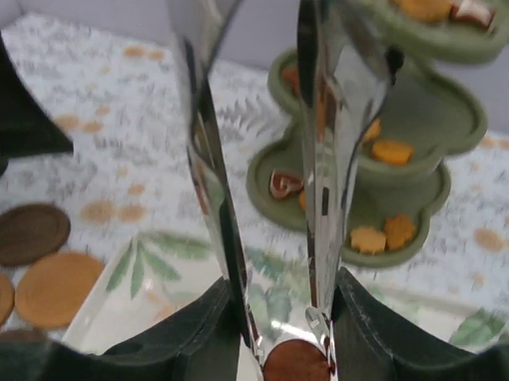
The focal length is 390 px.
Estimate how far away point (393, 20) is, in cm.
28.5
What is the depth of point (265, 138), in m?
0.584
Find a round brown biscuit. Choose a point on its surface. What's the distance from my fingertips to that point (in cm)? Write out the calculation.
Where the fingertips would meet: pixel (288, 276), depth ≈ 14.9 cm
Round brown biscuit: pixel (55, 286), depth ≈ 41.0 cm
Forward = object depth − fingertip depth = 41.0 − 14.9 = 26.1 cm
Right of the fingertips ≈ -24.8 cm
Down from the fingertips ≈ 4.5 cm
Straight-line distance = √(forward² + right² + down²) = √(26.1² + (-24.8)² + 4.5²) = 36.3 cm
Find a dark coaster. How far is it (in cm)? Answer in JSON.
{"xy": [28, 231], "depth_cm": 44.6}
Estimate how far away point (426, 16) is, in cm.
30.3
